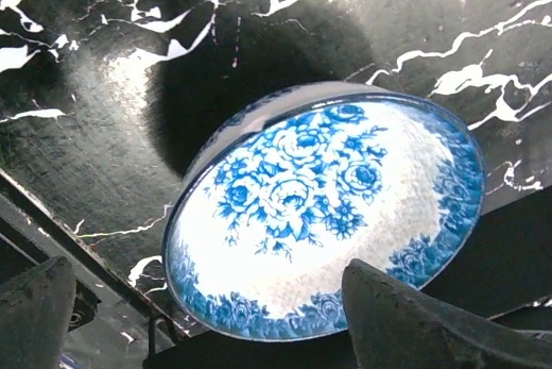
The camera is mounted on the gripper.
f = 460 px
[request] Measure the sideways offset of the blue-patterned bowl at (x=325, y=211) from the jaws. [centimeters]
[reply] Should be 5.4 centimeters to the right.
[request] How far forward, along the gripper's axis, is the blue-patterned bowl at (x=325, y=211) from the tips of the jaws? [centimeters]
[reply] The blue-patterned bowl at (x=325, y=211) is 5.6 centimeters ahead.
